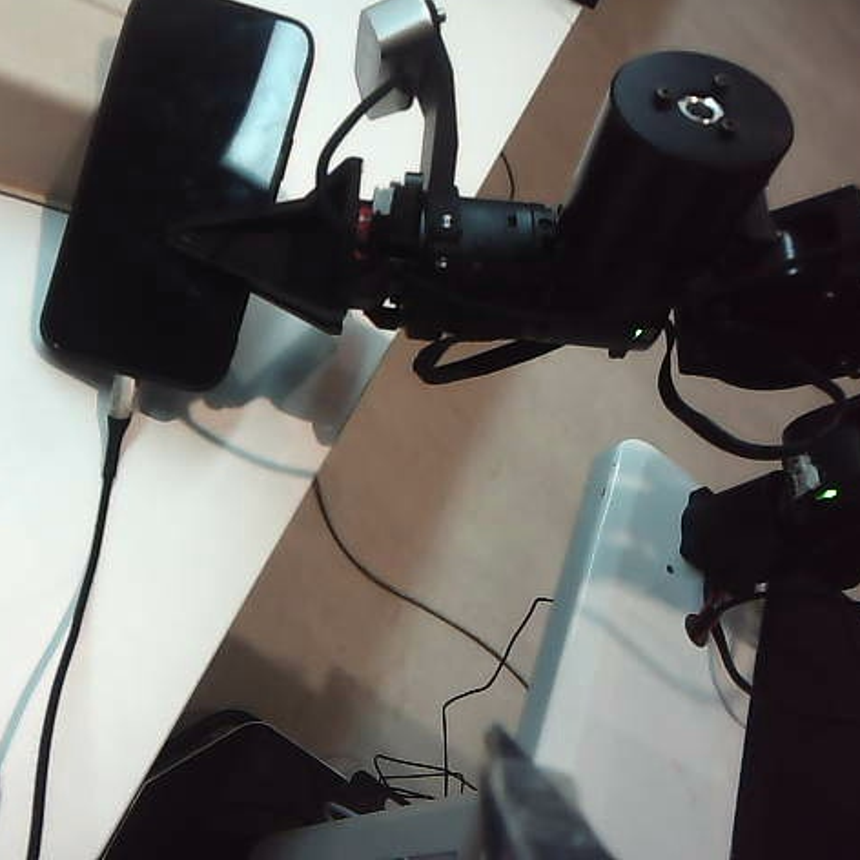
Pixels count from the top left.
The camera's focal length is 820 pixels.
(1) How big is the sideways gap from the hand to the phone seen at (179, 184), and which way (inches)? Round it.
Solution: About 2 inches to the left, I think.
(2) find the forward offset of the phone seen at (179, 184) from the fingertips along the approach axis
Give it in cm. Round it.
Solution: 30 centimeters in the pointing direction.
